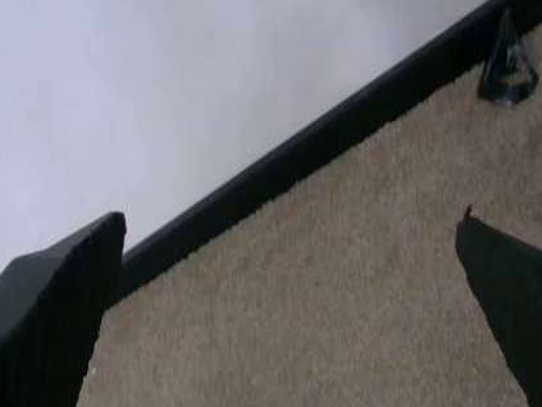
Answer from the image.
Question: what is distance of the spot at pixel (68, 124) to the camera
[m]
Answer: 0.432

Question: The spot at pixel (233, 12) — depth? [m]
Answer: 0.398

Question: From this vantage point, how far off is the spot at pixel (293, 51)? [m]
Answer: 0.429

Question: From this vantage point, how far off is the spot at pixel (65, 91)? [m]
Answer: 0.413

